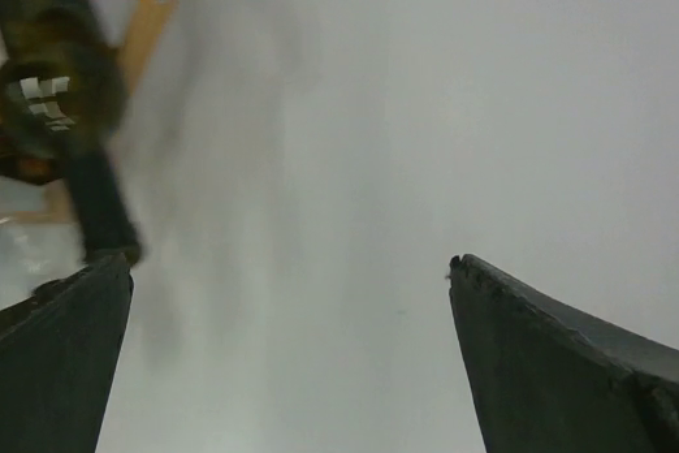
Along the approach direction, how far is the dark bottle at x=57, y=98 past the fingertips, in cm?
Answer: 14.6 cm.
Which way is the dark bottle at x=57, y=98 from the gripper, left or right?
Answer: Left.
